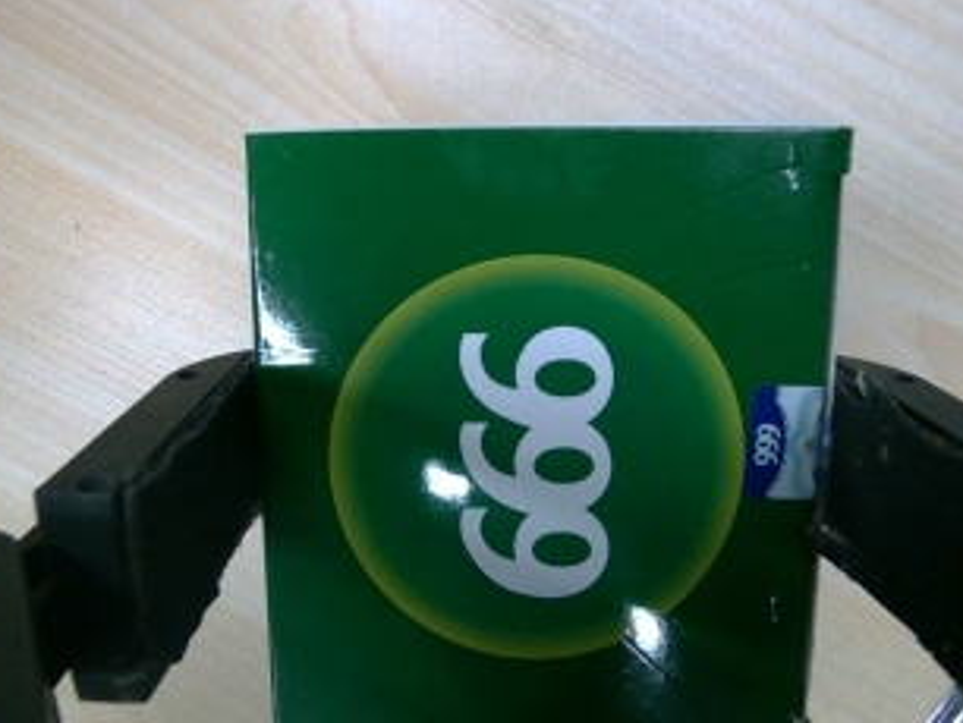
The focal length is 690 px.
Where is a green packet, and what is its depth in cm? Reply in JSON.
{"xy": [542, 290], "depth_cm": 7.8}
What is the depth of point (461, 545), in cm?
8.1
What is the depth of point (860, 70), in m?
0.153
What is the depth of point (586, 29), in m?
0.154
